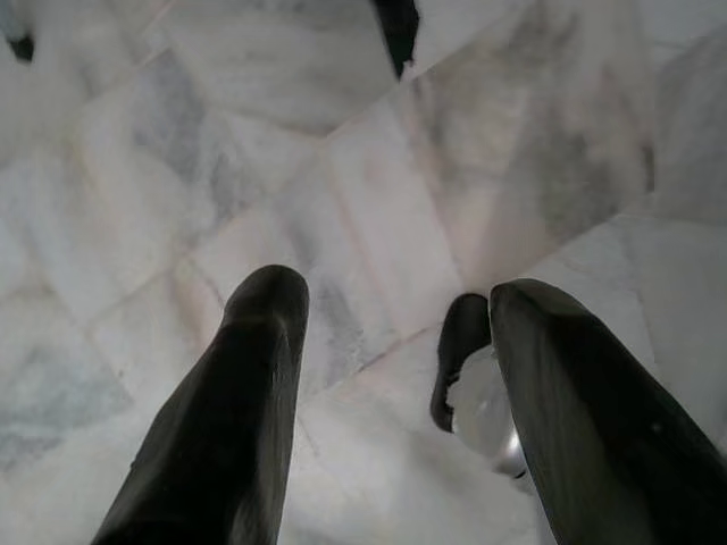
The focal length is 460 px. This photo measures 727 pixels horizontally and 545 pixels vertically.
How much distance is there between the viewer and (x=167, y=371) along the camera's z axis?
0.692 metres

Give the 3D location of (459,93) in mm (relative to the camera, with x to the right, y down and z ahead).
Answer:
(129, -255, 647)

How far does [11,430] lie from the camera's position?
2.360 feet

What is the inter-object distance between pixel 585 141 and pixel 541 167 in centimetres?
7.1

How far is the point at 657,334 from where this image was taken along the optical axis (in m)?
0.641

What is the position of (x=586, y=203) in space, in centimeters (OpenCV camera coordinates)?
(30.5, -9.8, 64.0)

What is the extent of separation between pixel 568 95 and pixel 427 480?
0.583 meters

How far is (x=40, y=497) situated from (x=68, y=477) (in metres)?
0.058

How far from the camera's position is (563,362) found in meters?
0.070

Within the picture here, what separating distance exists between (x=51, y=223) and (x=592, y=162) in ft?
2.618

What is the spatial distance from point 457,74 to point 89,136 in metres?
0.550

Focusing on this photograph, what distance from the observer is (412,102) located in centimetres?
65.1

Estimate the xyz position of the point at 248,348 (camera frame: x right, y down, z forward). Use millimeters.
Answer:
(-18, 11, 70)

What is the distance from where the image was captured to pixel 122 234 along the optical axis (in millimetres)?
686

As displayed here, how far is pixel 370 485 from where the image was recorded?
0.674 meters

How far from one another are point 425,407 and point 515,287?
23.61 inches

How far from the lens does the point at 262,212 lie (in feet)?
2.190

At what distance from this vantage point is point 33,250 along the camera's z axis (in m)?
0.700
